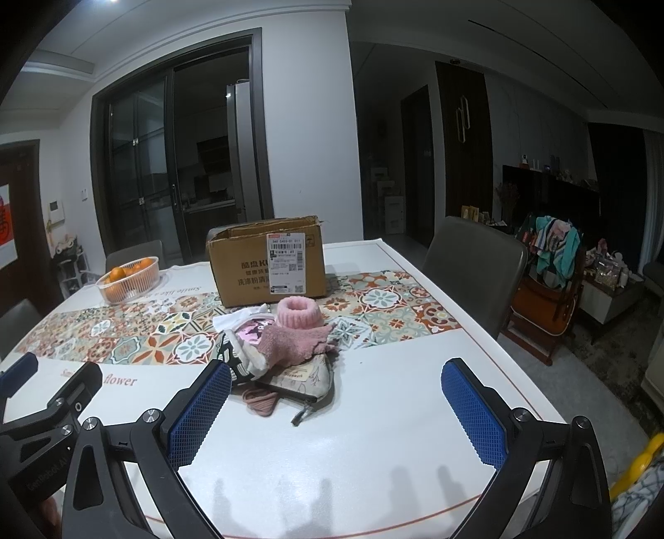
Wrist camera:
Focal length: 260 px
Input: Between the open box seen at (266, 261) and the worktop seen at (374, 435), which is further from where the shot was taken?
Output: Looks like the open box.
